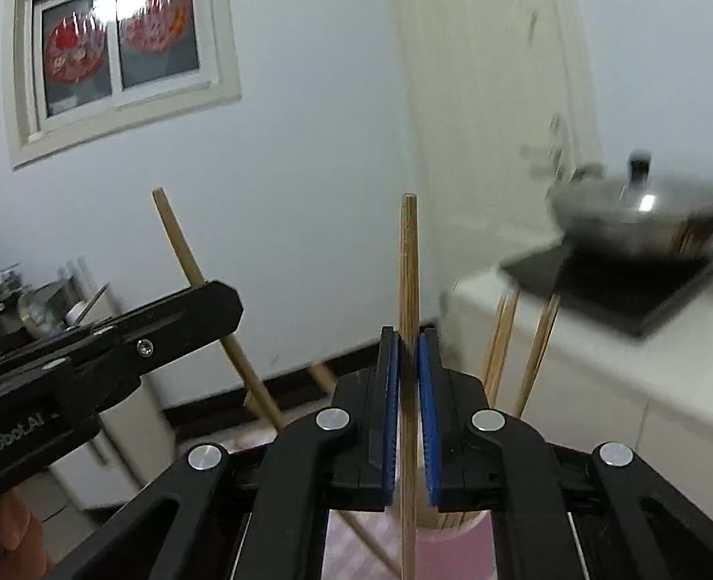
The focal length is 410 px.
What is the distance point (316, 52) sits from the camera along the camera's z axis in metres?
1.465

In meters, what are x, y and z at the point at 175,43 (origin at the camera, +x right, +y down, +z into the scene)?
(-0.778, -0.966, 1.359)

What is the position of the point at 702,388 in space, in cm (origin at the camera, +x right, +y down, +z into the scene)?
(35.4, 11.9, 31.2)

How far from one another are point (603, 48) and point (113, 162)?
5.431 ft

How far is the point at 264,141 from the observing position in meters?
1.527

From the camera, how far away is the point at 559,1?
0.720 meters

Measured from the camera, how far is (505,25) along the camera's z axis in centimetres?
93.3

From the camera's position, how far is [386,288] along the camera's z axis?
6.179 ft

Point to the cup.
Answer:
(461, 521)

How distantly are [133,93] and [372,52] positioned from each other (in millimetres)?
1023

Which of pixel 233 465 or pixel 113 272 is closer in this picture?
pixel 233 465

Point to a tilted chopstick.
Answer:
[183,246]

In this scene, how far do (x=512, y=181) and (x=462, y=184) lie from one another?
0.292m

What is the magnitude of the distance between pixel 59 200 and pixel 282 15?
1.170 metres

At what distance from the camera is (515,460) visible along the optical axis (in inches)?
2.78

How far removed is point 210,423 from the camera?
173.0cm

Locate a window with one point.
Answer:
[119,36]

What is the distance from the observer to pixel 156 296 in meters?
1.557

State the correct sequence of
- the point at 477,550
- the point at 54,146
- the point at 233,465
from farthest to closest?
the point at 54,146 → the point at 477,550 → the point at 233,465
